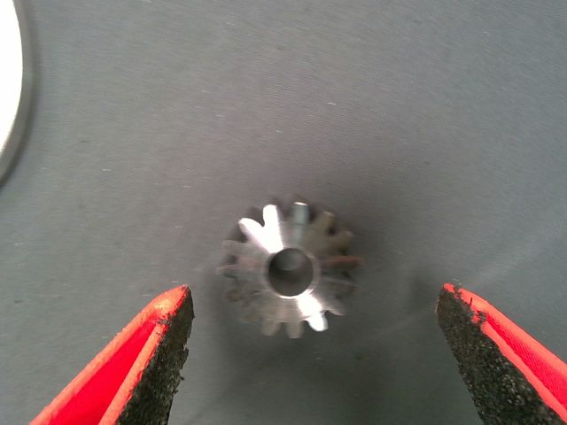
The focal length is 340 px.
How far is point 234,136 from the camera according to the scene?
0.12 metres

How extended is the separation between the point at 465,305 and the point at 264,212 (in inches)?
2.53

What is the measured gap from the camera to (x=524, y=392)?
0.06 metres

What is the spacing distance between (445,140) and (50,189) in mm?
139

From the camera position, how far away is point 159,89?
0.11 metres

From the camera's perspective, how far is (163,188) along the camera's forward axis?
4.65 inches

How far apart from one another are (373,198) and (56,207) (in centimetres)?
11.2

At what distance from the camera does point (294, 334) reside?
0.11m

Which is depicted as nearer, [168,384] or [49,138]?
[168,384]

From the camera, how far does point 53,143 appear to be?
0.375 feet

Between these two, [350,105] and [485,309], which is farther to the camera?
[350,105]

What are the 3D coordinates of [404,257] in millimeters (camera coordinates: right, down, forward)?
(44, 14, 126)

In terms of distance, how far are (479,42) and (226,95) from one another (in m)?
0.09

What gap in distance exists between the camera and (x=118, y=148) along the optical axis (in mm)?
115

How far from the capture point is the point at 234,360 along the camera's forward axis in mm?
130

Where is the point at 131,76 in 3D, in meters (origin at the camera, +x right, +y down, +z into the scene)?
(-0.051, -0.047, 0.112)
